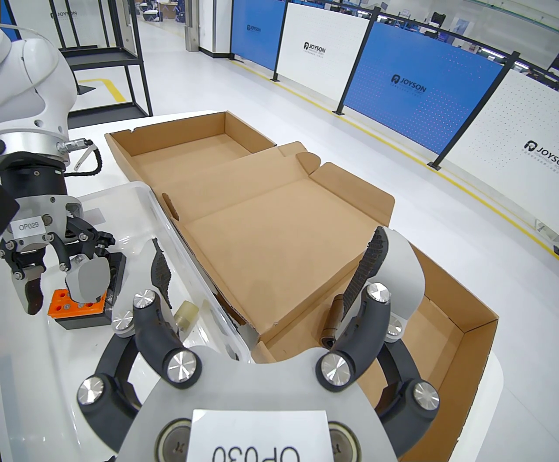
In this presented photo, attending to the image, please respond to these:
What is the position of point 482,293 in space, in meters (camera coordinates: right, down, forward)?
(1.445, 0.419, 1.268)

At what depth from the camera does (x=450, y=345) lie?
1.062 ft

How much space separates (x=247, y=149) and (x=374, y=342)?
60.0 cm

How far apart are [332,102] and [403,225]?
7.572 feet

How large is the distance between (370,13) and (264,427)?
3664 mm

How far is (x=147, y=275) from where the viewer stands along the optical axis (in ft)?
0.306

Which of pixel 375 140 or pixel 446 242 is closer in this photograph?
pixel 446 242

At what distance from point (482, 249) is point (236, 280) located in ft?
7.142

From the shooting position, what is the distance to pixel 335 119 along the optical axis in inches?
109.68

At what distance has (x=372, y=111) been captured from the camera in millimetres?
2650

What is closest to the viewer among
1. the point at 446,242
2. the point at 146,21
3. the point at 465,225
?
the point at 446,242

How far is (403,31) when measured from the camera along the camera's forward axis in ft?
6.722

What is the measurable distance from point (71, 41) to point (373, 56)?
4.481 meters

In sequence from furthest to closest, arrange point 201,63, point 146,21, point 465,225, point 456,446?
point 146,21, point 201,63, point 465,225, point 456,446

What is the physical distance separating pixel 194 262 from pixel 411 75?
10.241 ft

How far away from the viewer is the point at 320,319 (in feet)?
1.032

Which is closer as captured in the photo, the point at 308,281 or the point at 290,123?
the point at 308,281

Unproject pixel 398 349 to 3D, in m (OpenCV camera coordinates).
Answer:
(0.051, 0.045, 0.077)

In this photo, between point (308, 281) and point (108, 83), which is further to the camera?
point (108, 83)

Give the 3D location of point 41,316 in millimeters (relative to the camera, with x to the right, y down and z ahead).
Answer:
(-288, 114, 270)

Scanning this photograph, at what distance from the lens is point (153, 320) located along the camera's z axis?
0.075m

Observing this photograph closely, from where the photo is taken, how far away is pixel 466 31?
224.4 centimetres

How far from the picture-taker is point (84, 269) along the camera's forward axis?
22.0 cm
